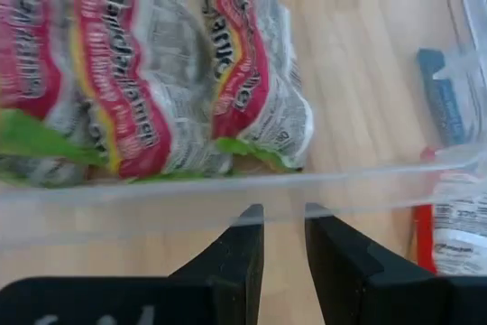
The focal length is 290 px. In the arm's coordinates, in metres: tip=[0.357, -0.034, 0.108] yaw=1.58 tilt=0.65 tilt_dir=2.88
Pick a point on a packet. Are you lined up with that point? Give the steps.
Packet: pixel (260, 107)
Spot straight below the gripper: (242, 228)
Gap right in the image ≈ -0.004 m
Gap up in the image ≈ 0.056 m
Image right, in the arm's axes = (cos(yaw), sin(yaw)) = (cos(1.58), sin(1.58)) = (-0.009, 1.000)
Image up, in the arm's axes = (-sin(yaw), cos(yaw)) = (-1.000, -0.009)
Move = gap right × image right + gap up × image up = -0.004 × (-0.009, 1.000) + 0.056 × (-1.000, -0.009) = (-0.056, -0.005) m
New position = tip + move = (0.357, -0.034) + (-0.056, -0.005) = (0.301, -0.039) m
Length of the move = √((-0.056)² + (-0.005)²) = 0.056 m
Lined up (within 0.02 m)? 0.056 ≥ 0.02, so no
